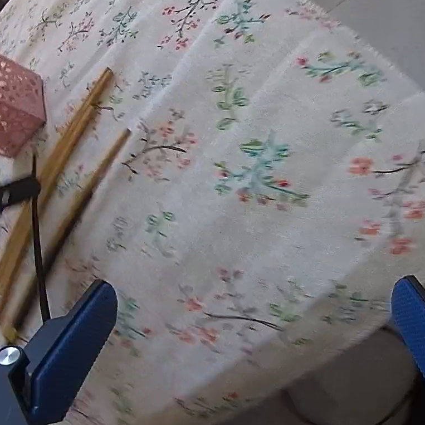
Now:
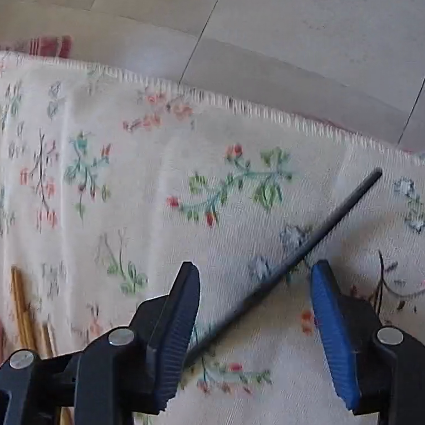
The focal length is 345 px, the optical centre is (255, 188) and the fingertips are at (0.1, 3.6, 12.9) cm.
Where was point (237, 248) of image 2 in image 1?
[331, 101]
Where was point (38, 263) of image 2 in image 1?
[139, 71]
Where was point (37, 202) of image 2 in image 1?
[171, 30]
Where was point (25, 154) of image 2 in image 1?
out of view
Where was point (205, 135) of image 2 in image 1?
[338, 40]
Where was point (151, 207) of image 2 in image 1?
[282, 59]
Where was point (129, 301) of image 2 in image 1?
[217, 114]
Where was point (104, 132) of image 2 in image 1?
[267, 7]
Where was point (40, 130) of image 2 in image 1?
out of view
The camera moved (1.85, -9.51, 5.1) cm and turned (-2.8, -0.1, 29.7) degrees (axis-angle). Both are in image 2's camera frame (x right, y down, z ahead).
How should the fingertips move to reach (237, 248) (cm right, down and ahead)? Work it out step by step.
Same point in image 1: (331, 101)
Lens distortion: small
Without the rotation = (331, 101) rotated by (2.8, 0.1, -29.7) degrees = (275, 57)
Parallax in y = 57 - 248 = -191 px
Pixels from centre = 57 - 188 = -131 px
Depth = (focal length * move down - pixels from centre * move ahead) / parallax = (345 * (-9.51) - (-131) * 5.1) / (-191) = (-3280.95 - (-668.1)) / (-191) = -2612.85 / (-191) = 13.7 cm
Right of the camera = (x - centre x) * depth / focal length = (237 - 255) * 13.7 / 345 = -0.7 cm
Down from the camera = (y - centre y) * depth / focal length = (248 - 188) * 13.7 / 345 = 2.4 cm
From the fingertips = (right, down, depth) - fingertips = (-0.7, 2.4, 13.7) - (0.1, 3.6, 12.9) = (-0.8, -1.2, 0.8) cm
Would the fingertips close on that exact spot? maybe
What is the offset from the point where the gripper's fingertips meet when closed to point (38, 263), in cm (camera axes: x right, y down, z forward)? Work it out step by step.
Same point in image 1: (139, 71)
Lens distortion: too large to triangulate
Depth ≈ 19.1 cm
Right of the camera ≈ -14.3 cm
Down from the camera ≈ 5.0 cm
From the fingertips = (right, down, depth) - fingertips = (-14.3, 5.0, 19.1) - (0.1, 3.6, 12.9) = (-14.4, 1.4, 6.2) cm
Would the fingertips close on that exact spot? no
